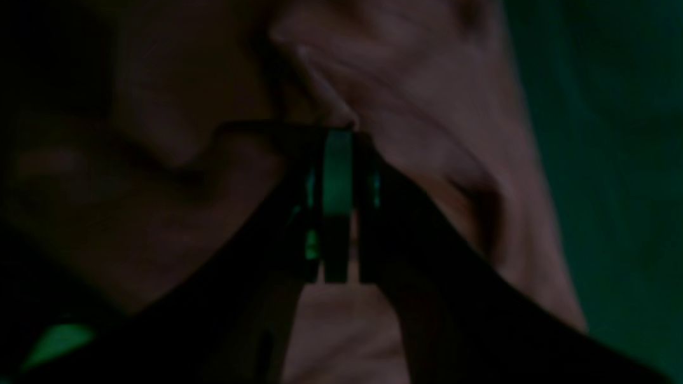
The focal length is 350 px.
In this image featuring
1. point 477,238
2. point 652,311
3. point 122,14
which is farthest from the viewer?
point 652,311

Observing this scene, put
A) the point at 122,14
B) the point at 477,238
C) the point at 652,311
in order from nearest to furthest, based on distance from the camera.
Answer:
the point at 122,14 → the point at 477,238 → the point at 652,311

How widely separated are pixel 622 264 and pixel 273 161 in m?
0.27

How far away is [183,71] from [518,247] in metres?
0.19

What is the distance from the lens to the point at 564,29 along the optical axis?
0.561 ft

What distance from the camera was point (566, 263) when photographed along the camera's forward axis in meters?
0.23

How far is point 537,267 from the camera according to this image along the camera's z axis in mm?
211

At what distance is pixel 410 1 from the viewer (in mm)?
137

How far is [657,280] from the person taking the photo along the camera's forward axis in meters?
0.28

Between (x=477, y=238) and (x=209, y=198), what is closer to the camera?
(x=209, y=198)

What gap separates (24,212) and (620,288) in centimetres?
36.4

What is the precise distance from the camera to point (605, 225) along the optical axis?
0.767ft

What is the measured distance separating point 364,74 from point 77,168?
11.1 cm

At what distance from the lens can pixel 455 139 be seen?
0.17 meters

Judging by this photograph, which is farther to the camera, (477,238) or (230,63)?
(477,238)

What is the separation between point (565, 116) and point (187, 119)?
0.632 feet

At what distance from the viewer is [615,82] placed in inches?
7.62

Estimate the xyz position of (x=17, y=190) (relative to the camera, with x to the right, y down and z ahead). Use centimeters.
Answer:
(-11.2, -0.1, 12.1)

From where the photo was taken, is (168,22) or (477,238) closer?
(168,22)

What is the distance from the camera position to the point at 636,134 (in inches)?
8.40

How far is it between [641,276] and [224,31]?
0.34 meters

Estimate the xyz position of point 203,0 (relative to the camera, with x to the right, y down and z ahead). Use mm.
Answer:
(-47, -66, 119)

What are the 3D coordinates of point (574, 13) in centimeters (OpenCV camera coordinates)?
(11.6, -8.9, 16.9)
